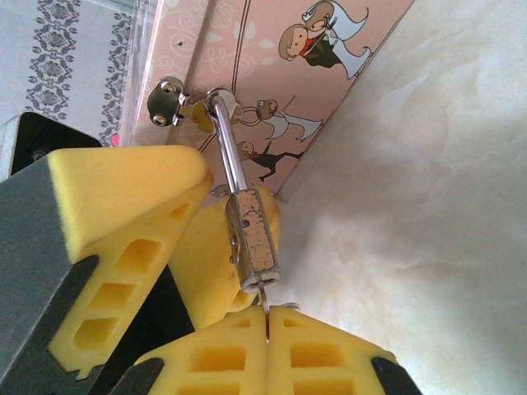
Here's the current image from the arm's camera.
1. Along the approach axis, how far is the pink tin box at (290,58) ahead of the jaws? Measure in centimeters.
6.7
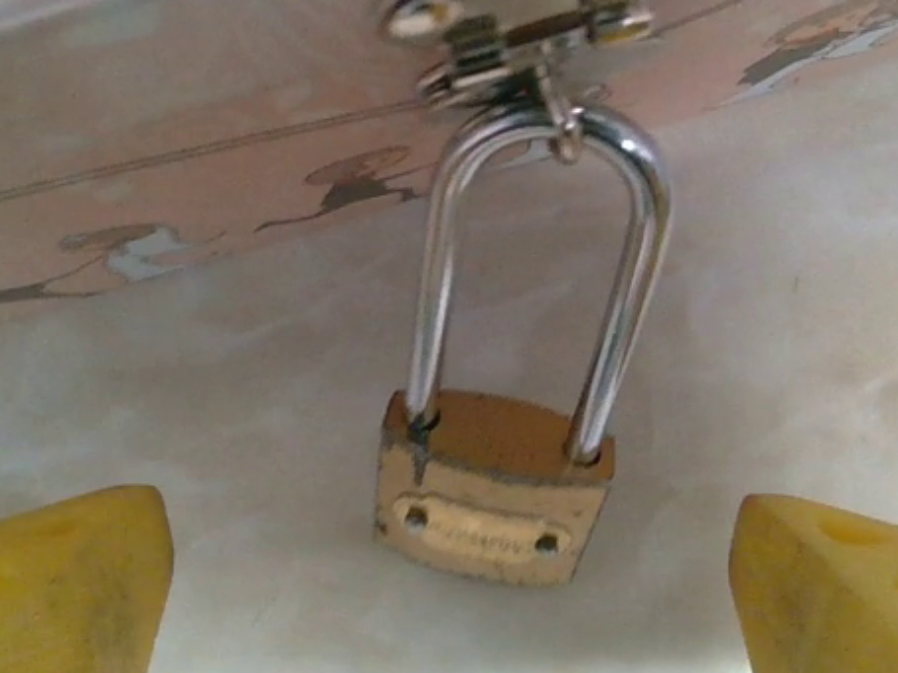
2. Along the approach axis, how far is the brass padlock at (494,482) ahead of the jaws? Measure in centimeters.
0.5
